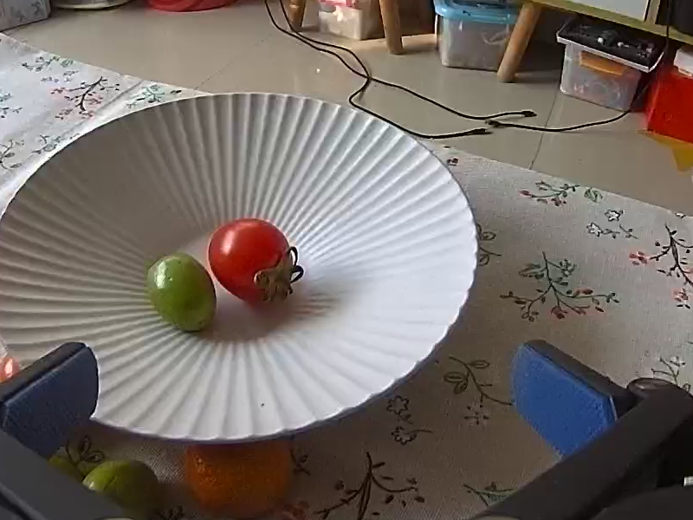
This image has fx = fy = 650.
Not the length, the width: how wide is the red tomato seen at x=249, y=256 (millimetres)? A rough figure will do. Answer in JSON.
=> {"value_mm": 40}
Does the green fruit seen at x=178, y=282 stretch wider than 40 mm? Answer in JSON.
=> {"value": false}
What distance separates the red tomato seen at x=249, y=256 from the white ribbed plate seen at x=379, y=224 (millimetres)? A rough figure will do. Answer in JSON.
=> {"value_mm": 66}
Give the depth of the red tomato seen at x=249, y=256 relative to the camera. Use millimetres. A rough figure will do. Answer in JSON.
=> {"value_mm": 264}
